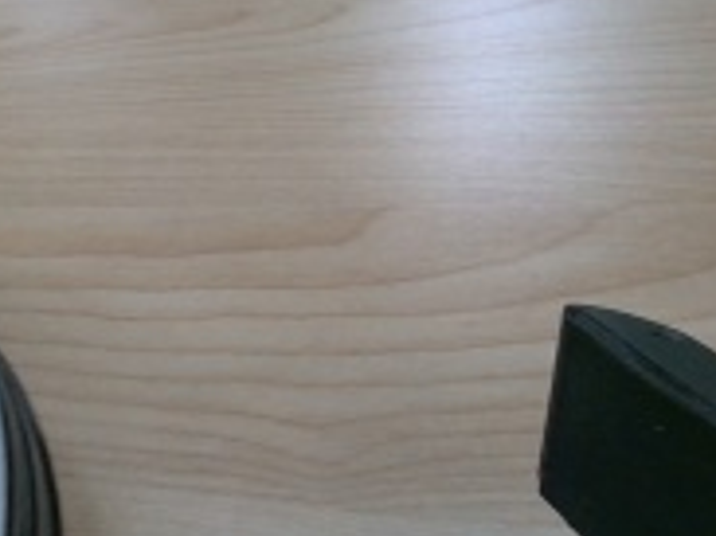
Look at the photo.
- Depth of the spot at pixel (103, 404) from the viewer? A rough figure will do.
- ~7 in
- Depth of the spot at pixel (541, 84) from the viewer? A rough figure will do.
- ~10 in
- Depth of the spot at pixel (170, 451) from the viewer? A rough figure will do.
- ~7 in
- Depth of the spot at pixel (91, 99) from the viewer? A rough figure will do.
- ~10 in
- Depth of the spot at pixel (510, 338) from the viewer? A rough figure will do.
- ~8 in
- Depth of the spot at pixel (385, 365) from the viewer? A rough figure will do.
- ~8 in
